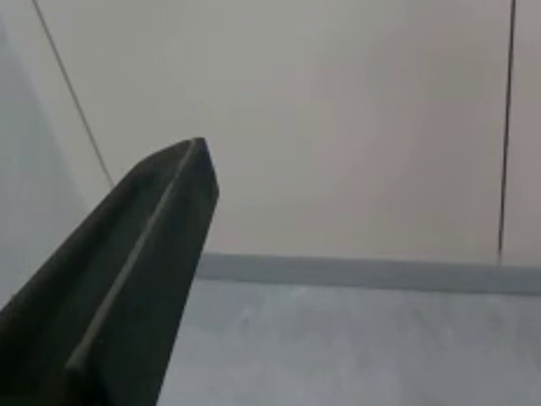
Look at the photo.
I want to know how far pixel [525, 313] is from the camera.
92.0 cm.
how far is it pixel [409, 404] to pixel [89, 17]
52.7 cm.
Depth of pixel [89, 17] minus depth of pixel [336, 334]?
-24.2 cm.
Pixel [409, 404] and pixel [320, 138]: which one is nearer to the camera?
Pixel [320, 138].
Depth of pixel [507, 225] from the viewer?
78.3 cm.
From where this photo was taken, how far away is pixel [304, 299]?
101.1 cm.
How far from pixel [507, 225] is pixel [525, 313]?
19.2 cm.
